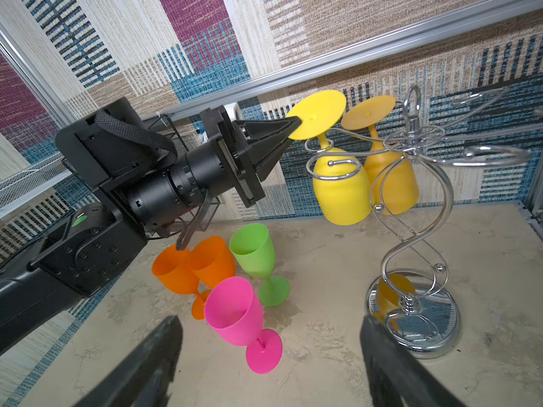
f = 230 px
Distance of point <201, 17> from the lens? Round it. Approx. 47 centimeters
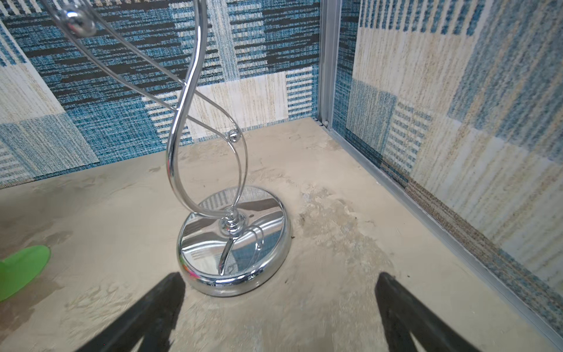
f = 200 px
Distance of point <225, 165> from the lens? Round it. Approx. 40 centimeters
